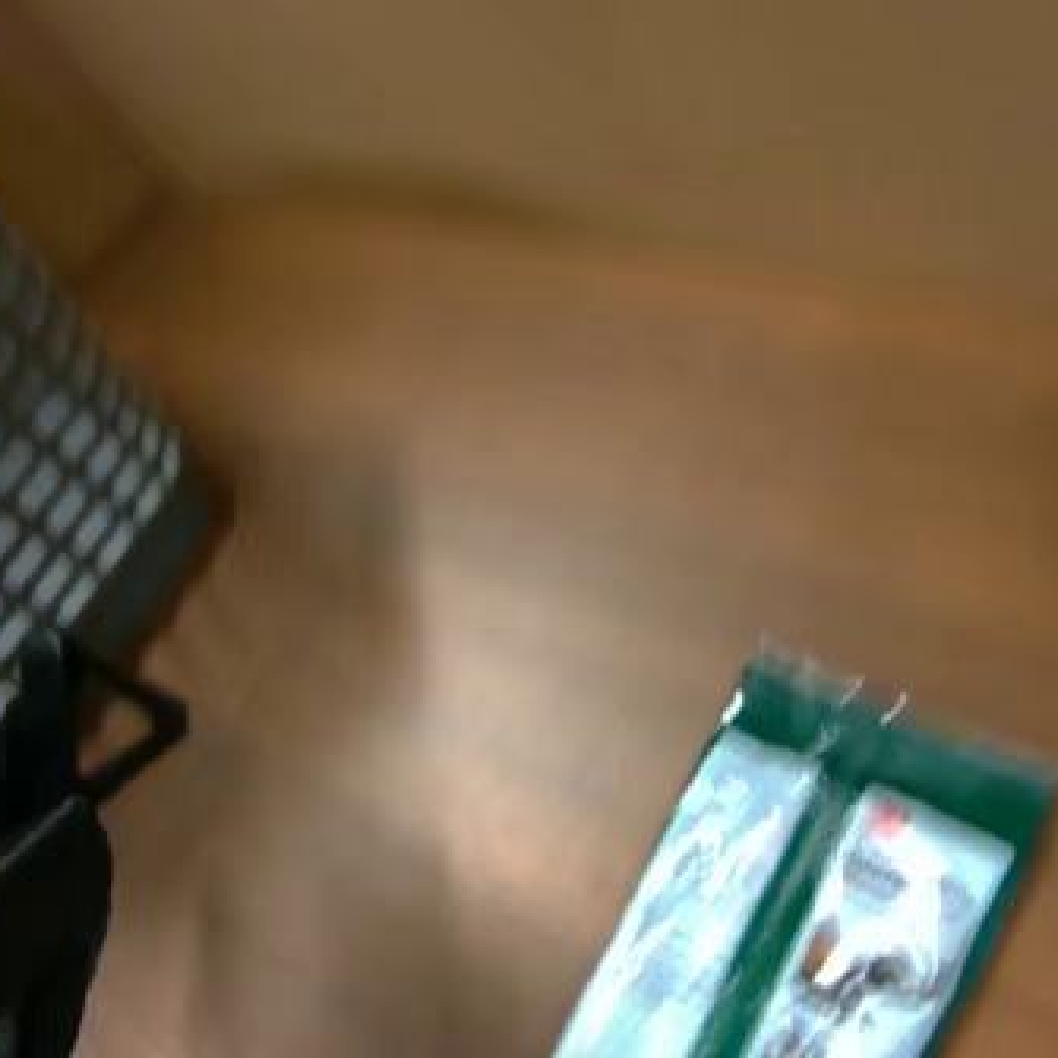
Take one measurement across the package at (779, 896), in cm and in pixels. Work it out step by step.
Physical span ≈ 13.2 cm
Edge pixels: (664, 839), (967, 990)
Span in the image = √((967 - 664)² + (990 - 839)²) = 339 px
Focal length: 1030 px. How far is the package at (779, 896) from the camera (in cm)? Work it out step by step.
Distance = focal length × physical span / span in the image = 1030 × 13.2 / 339 = 40.1 cm
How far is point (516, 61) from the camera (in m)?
0.586
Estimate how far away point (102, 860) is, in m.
0.095
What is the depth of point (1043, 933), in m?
0.387
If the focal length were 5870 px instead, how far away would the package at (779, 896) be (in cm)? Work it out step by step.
Distance = focal length × physical span / span in the image = 5870 × 13.2 / 339 = 228.6 cm
